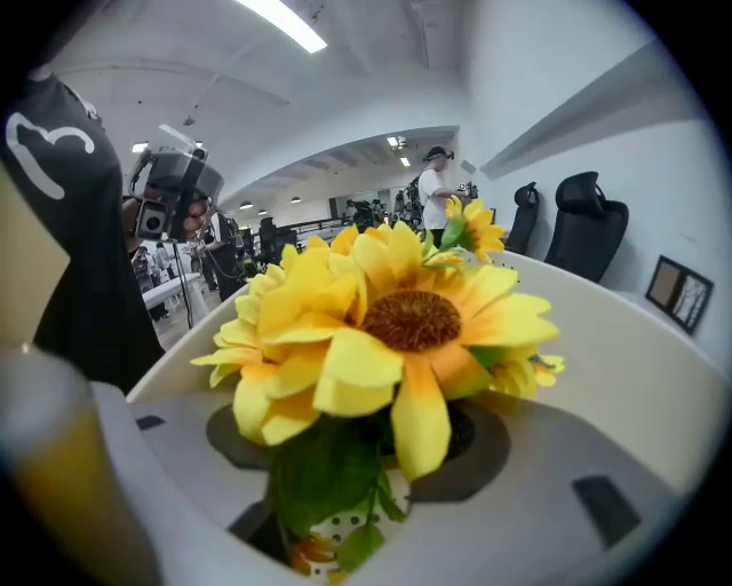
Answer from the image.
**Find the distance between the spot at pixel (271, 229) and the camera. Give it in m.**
The camera is 3.07m from the spot at pixel (271, 229).

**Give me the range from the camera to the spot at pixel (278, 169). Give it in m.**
Close to 2.66m.

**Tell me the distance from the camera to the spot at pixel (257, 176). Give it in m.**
Roughly 2.85m from the viewpoint.

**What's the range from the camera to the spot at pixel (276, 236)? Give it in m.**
The depth is 3.13m.

